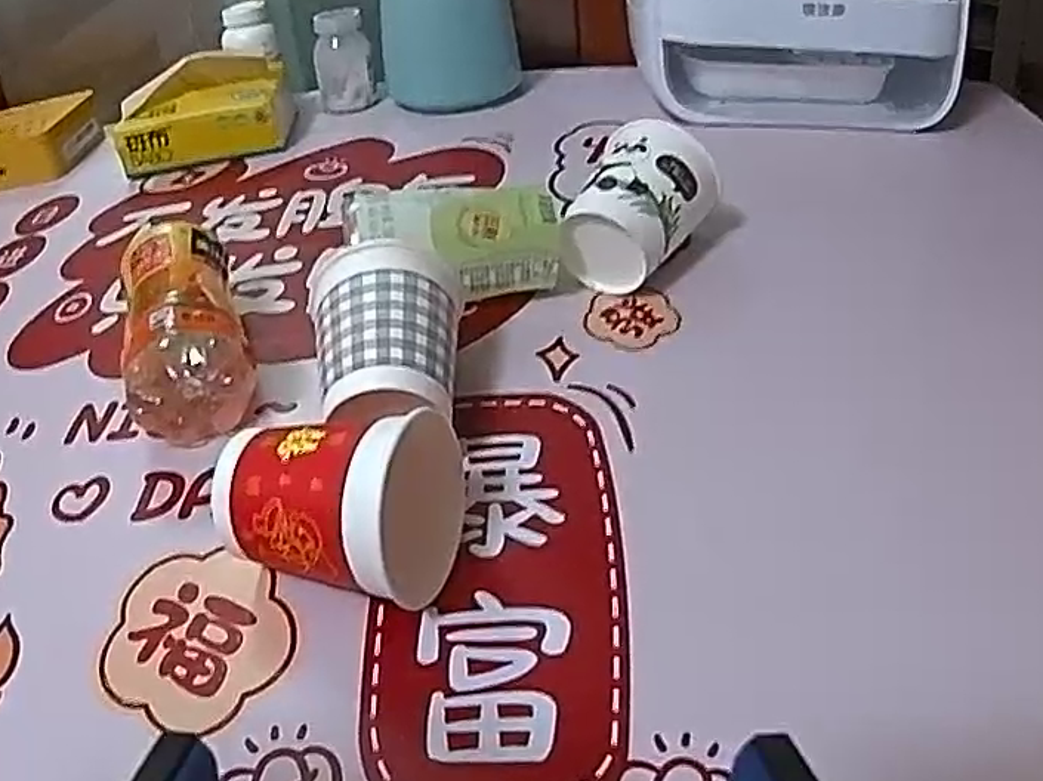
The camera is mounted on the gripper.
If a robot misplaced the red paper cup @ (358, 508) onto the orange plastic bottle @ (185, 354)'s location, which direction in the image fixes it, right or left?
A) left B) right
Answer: B
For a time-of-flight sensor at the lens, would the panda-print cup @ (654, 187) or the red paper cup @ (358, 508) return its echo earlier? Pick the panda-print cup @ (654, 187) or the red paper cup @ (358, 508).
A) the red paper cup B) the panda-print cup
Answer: A
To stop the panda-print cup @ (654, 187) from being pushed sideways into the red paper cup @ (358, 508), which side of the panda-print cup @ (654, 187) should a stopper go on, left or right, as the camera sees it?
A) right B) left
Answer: B
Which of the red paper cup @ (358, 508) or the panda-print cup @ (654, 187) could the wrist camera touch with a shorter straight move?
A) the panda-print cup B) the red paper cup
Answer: B
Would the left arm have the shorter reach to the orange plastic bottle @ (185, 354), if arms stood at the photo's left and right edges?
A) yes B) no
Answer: A
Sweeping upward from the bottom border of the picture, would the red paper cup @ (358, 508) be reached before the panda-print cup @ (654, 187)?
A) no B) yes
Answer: B
